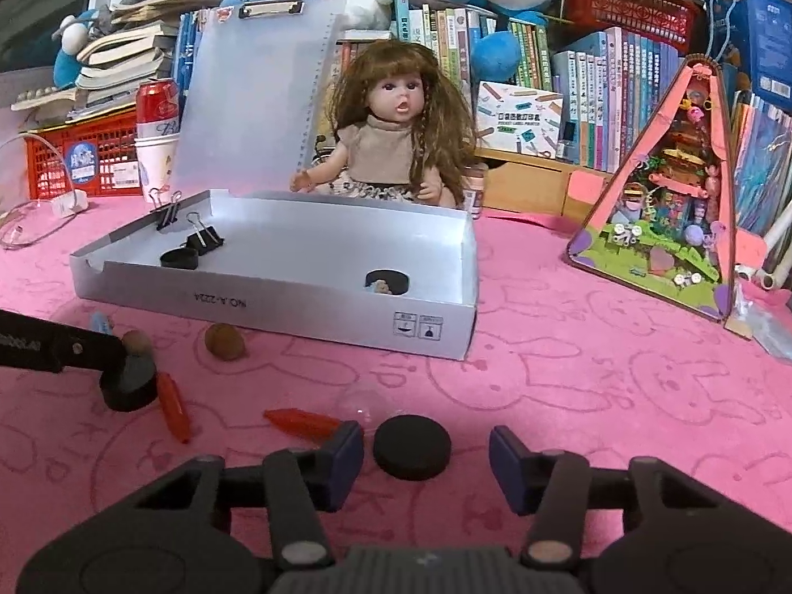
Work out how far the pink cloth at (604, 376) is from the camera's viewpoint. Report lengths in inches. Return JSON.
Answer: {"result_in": 9.7}
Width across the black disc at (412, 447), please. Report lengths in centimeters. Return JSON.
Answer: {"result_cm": 3.3}
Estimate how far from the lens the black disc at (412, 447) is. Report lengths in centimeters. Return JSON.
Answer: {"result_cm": 17.1}
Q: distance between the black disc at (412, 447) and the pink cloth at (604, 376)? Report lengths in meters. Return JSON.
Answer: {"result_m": 0.141}
